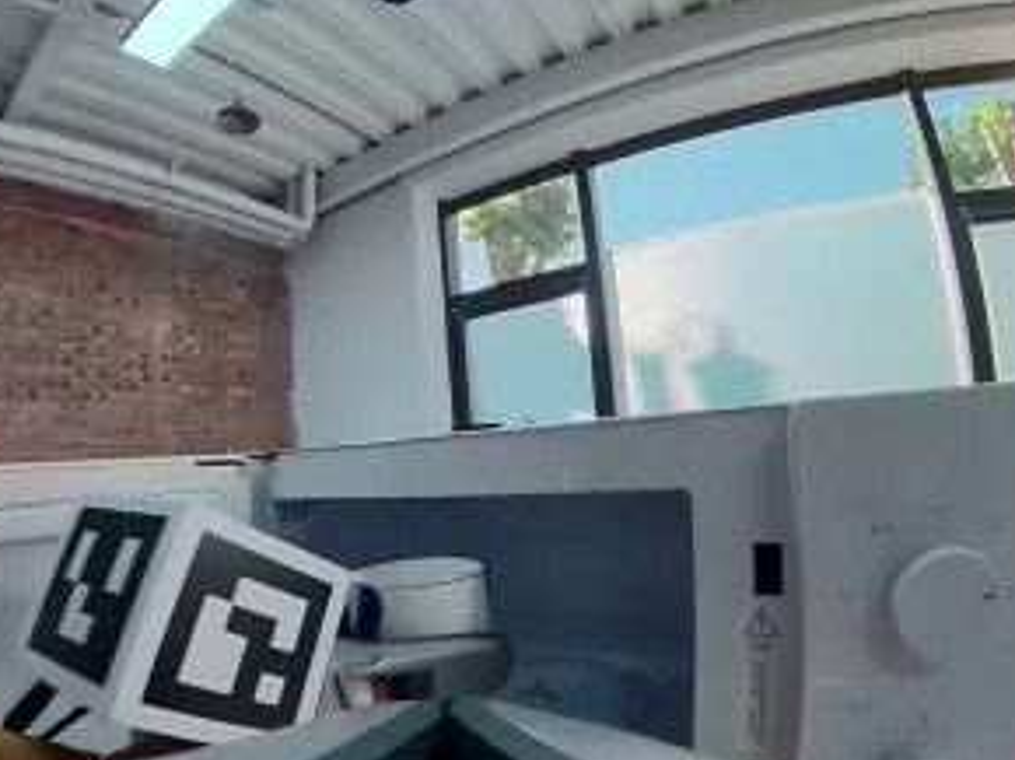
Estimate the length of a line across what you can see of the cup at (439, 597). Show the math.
Physical span ≈ 5.2 cm
Edges: (378, 602), (483, 594)
Apparent span = √((483 − 378)² + (602 − 594)²) = 105 px
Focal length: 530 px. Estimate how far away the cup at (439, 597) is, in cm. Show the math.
Depth = focal length × physical span / apparent span = 530 × 5.2 / 105 = 26.2 cm
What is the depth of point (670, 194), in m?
2.319
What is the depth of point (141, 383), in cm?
266.5
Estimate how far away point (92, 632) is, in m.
0.134
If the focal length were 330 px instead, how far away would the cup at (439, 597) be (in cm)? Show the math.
Depth = focal length × physical span / apparent span = 330 × 5.2 / 105 = 16.3 cm
